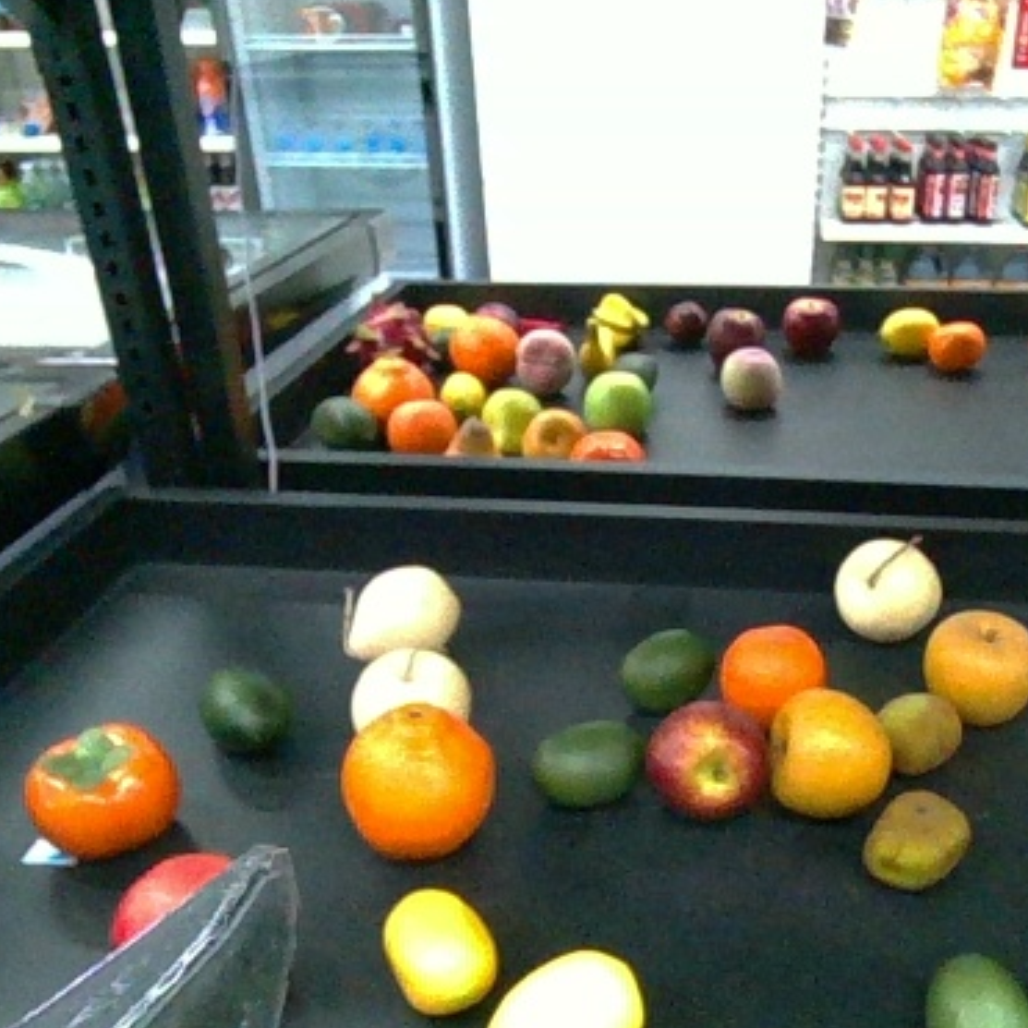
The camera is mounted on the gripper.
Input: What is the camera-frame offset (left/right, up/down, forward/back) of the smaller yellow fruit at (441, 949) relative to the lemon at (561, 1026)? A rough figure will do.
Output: Left 7cm; up 2cm; forward 5cm
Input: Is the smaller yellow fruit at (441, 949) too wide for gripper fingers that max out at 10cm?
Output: No
